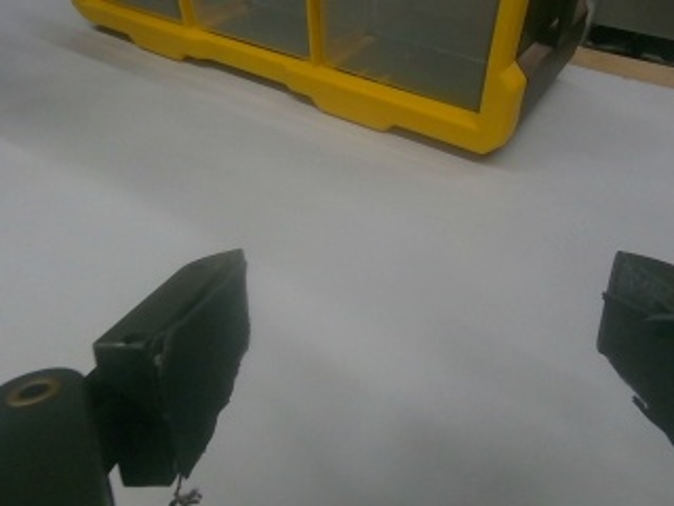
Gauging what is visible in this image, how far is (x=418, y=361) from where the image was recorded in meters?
0.176

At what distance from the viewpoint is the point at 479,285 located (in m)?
0.200

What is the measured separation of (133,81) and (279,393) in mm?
284

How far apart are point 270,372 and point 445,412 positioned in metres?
0.067

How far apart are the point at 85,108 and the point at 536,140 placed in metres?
0.299

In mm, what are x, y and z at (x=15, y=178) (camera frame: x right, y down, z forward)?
(-179, -42, 272)

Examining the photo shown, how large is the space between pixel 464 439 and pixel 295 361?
6.9 cm

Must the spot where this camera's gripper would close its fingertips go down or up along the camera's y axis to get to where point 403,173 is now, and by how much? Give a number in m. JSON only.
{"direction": "up", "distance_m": 0.051}

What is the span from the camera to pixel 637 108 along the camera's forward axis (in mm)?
295

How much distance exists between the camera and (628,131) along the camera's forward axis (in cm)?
27.6

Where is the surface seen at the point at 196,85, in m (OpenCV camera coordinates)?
(-0.101, -0.122, 0.343)

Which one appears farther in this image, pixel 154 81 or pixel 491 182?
pixel 154 81

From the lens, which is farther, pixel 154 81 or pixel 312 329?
pixel 154 81

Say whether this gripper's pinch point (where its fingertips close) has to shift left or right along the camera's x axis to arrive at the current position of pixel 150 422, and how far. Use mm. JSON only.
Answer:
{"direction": "left", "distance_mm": 46}

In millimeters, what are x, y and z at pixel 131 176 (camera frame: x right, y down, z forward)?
(-115, -43, 268)

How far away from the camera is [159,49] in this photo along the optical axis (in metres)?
0.375

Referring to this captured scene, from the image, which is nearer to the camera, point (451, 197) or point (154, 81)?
point (451, 197)

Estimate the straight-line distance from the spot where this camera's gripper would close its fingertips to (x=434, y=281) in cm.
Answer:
9.5

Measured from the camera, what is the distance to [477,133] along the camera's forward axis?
0.807 ft

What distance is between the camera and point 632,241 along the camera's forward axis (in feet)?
0.690

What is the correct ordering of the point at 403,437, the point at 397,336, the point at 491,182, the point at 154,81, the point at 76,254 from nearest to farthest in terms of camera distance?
the point at 403,437, the point at 397,336, the point at 76,254, the point at 491,182, the point at 154,81

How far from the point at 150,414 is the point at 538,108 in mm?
309

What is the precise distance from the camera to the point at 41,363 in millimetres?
187

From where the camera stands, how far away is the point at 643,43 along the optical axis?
4.421 feet

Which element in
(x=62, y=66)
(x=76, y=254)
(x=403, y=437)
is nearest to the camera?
(x=403, y=437)

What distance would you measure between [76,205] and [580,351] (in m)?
0.254

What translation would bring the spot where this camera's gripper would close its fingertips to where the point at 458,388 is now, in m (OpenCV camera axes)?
(0.026, 0.044, 0.056)
